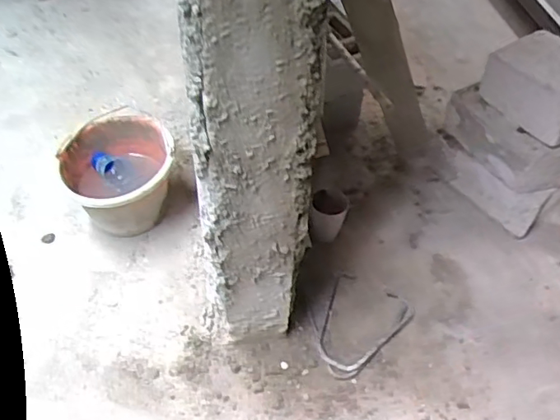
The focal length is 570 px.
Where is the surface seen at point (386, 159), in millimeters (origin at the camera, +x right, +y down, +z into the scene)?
(246, -117, 1308)

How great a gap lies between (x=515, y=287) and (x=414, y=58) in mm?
770

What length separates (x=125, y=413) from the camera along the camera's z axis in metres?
0.93

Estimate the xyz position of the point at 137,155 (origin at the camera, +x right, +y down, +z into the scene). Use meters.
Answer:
(-0.297, -0.114, 1.175)

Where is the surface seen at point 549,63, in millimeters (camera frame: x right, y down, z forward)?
(482, -263, 1012)

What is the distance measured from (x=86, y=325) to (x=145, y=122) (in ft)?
1.36

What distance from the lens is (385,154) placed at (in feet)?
4.31

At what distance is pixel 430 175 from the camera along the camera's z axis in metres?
1.25

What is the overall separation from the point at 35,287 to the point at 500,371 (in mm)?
865

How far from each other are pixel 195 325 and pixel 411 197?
21.02 inches

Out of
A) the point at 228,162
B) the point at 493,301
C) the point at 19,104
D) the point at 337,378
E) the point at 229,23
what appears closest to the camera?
the point at 229,23

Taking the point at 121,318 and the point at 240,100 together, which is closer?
the point at 240,100

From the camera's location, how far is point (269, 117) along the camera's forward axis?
611 millimetres

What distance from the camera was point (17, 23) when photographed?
5.088 feet

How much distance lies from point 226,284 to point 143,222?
349 millimetres

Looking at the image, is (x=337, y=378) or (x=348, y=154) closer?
(x=337, y=378)

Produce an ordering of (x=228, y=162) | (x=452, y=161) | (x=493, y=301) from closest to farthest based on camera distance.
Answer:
(x=228, y=162) < (x=493, y=301) < (x=452, y=161)

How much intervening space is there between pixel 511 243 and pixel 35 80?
120.7 centimetres

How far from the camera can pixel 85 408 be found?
0.93 metres

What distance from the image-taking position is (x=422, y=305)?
105.7 cm

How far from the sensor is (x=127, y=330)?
102.2 cm

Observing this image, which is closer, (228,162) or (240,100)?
(240,100)

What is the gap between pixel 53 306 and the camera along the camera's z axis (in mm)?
1051
